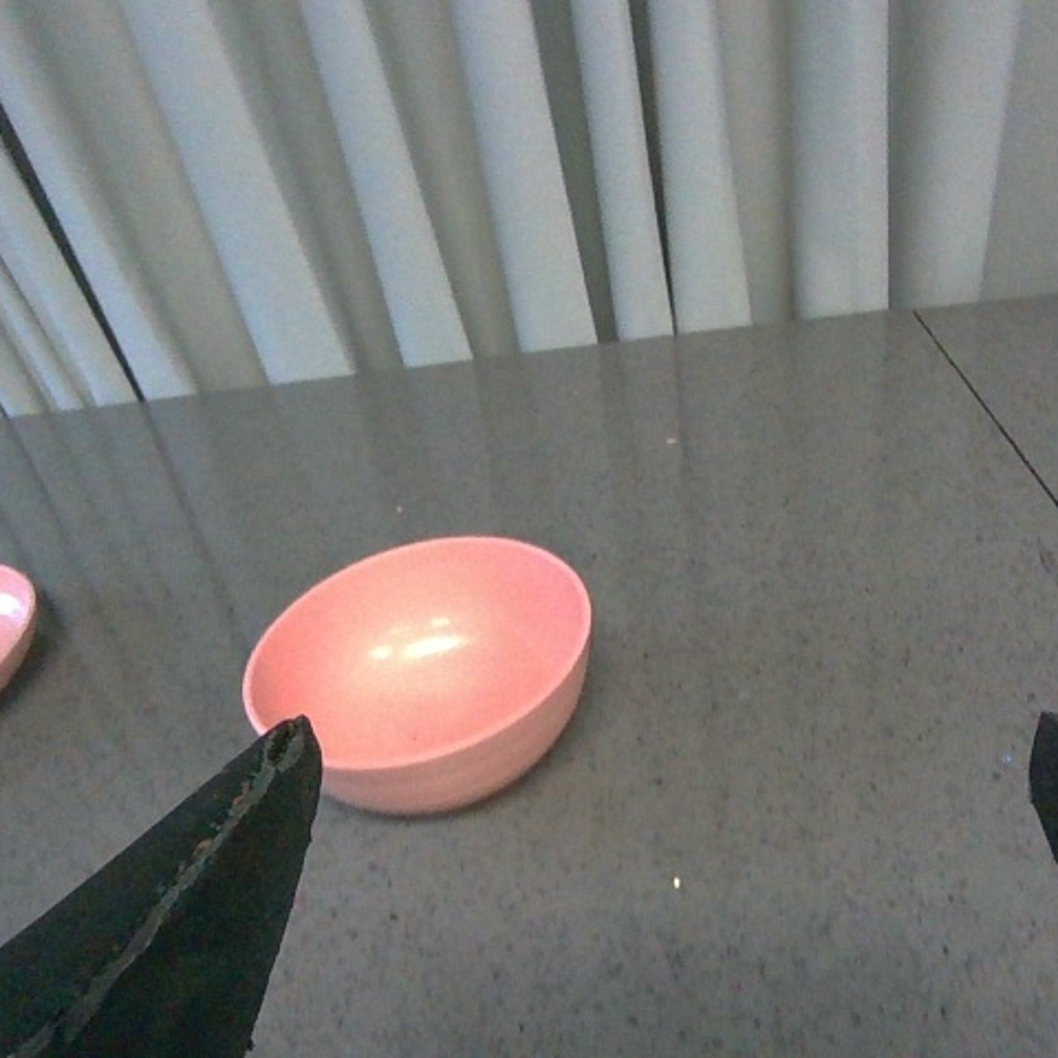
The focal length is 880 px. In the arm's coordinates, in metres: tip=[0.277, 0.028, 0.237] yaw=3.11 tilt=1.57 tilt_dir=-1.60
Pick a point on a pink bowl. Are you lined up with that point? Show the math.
Pink bowl: at (430, 660)
Going straight down, the gripper lands: below the picture
Gap right in the picture: about -0.102 m
Gap up in the picture: about 0.241 m
Picture right, in the arm's axes = (cos(yaw), sin(yaw)) = (cos(3.11), sin(3.11)) = (-1.000, 0.032)
Picture up, in the arm's axes = (-sin(yaw), cos(yaw)) = (-0.032, -1.000)
Move = gap right * picture right + gap up * picture up = -0.102 * (-1.000, 0.032) + 0.241 * (-0.032, -1.000) = (0.094, -0.244) m
Target = tip + move = (0.277, 0.028) + (0.094, -0.244) = (0.371, -0.216) m
Length of the move = sqrt(0.094^2 + (-0.244)^2) = 0.261 m
Lined up (within 0.02 m)? 0.261 >= 0.02, so no
